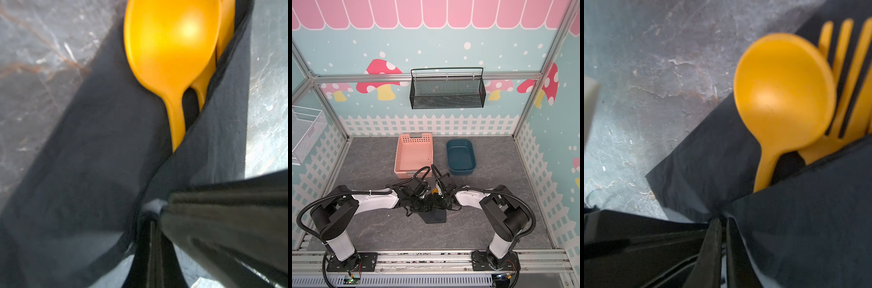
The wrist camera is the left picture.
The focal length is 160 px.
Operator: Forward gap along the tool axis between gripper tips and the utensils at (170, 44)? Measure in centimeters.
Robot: 1.3 centimeters.
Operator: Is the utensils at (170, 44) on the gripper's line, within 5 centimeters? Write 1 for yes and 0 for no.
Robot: 0
